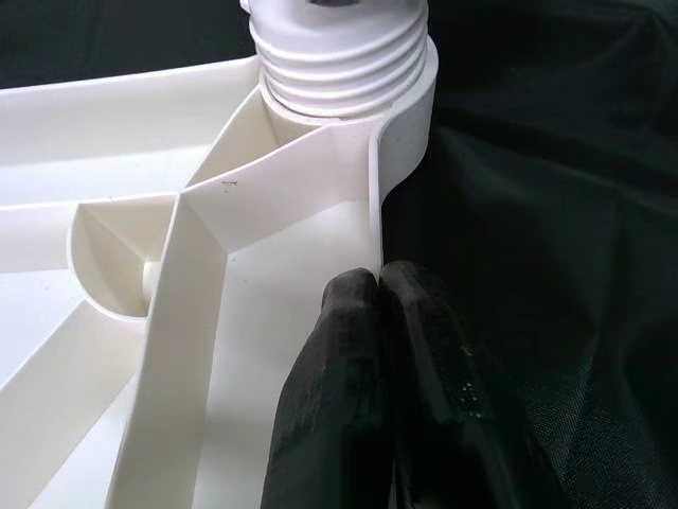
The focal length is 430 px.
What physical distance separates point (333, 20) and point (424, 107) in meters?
0.038

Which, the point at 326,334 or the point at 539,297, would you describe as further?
the point at 539,297

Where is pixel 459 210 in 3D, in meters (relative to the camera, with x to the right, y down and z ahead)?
(0.040, -0.015, 0.149)

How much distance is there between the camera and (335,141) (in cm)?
13.9

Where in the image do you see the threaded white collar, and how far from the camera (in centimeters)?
(340, 63), 11.7 centimeters

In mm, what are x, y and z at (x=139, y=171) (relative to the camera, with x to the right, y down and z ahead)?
(-96, -39, 204)

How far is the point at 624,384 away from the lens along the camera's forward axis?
11.1 centimetres

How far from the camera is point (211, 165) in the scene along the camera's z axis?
16.3 cm

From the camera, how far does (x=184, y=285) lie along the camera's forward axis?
0.138 m

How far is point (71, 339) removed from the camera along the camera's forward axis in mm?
132

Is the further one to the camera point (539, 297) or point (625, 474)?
point (539, 297)

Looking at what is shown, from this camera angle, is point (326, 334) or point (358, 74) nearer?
point (326, 334)

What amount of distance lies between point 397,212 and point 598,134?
79mm

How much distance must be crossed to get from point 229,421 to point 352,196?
8.9 cm

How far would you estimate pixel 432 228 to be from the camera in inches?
5.78

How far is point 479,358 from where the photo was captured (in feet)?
0.205

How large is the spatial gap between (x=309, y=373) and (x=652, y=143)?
0.155 m

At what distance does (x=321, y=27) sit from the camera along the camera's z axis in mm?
115
